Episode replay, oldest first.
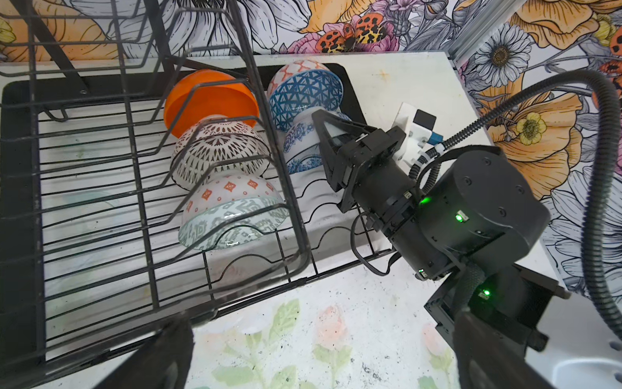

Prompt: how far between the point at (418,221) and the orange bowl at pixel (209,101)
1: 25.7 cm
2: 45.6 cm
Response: 1

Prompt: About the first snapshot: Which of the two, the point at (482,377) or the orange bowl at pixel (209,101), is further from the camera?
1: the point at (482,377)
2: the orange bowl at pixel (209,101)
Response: 2

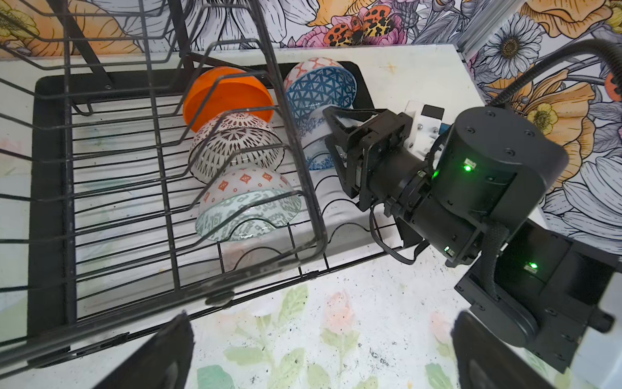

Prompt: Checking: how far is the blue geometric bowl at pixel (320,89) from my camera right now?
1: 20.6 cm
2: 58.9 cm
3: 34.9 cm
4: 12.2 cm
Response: 3

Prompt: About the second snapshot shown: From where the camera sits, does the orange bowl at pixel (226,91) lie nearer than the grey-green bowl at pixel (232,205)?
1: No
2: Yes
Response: 1

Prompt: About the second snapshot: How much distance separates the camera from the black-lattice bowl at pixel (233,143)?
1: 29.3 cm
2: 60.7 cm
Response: 1

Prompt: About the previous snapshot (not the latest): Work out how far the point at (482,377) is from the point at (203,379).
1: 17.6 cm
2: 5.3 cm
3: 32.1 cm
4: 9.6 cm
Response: 3

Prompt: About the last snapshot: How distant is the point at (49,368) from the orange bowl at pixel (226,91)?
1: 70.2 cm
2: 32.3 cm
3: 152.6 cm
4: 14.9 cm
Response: 2

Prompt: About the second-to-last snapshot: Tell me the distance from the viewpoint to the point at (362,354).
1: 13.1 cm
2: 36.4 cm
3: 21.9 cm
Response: 2

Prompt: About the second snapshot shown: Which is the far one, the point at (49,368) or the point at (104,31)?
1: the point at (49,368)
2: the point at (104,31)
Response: 2

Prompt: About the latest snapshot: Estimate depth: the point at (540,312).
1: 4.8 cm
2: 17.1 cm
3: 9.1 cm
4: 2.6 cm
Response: 2

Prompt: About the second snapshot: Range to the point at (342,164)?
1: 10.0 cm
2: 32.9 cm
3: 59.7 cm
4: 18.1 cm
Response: 2

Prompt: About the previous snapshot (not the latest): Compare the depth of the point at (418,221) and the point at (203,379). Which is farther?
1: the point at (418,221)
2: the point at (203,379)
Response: 2

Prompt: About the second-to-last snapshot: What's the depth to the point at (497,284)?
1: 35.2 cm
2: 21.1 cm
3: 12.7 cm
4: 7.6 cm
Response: 2

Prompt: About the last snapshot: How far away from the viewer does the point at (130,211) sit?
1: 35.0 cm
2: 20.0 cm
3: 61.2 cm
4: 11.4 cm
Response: 1

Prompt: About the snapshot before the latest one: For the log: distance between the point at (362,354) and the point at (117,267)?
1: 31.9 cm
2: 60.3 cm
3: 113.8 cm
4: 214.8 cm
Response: 1

